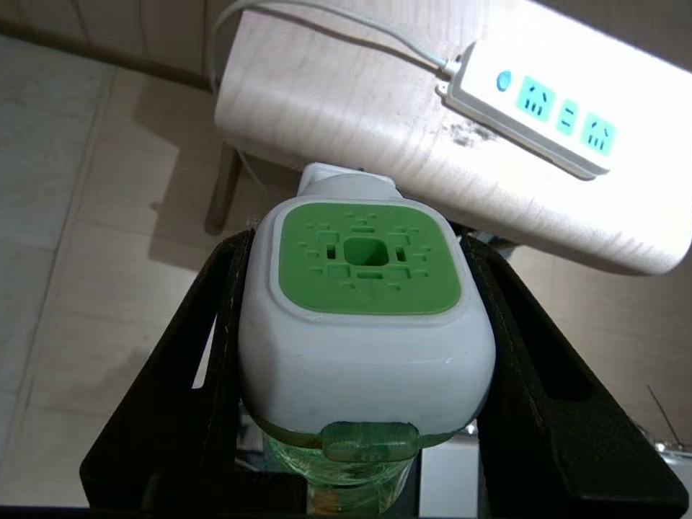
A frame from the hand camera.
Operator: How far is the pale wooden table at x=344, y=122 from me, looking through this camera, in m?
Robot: Approximately 0.383 metres.
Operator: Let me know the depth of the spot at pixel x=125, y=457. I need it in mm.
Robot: Its depth is about 71 millimetres.
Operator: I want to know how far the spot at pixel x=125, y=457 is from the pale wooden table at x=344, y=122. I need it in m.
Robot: Estimated: 0.345 metres.
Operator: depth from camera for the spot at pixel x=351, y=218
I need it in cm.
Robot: It's roughly 10.9 centimetres from the lens.
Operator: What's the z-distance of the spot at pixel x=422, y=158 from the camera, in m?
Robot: Somewhere near 0.403 metres.
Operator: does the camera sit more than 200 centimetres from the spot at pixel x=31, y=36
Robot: No
